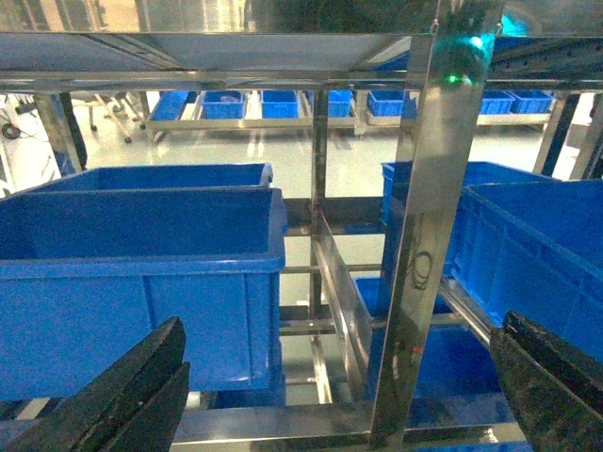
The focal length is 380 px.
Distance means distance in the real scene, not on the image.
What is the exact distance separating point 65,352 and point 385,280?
356mm

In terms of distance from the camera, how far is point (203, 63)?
44.7 centimetres

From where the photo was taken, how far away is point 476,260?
0.602 meters

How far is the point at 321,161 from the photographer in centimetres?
100.7

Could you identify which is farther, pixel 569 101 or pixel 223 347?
pixel 569 101

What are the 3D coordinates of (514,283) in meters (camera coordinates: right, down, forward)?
(0.270, 0.064, 0.505)

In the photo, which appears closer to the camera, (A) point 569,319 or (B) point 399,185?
(B) point 399,185

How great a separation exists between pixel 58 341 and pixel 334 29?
41.7 centimetres

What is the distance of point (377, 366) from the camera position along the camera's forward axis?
0.369 meters

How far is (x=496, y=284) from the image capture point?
1.808ft

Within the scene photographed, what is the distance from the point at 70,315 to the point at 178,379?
1.229ft

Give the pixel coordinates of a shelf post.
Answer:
[434, 234]

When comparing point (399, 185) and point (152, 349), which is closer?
point (152, 349)

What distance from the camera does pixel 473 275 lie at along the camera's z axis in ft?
2.016

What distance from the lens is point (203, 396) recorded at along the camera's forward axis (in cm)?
45.3

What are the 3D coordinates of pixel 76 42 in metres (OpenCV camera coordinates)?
(-0.178, -0.147, 0.288)

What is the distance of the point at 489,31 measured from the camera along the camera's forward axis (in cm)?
21.0

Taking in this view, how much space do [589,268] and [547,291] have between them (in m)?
0.068
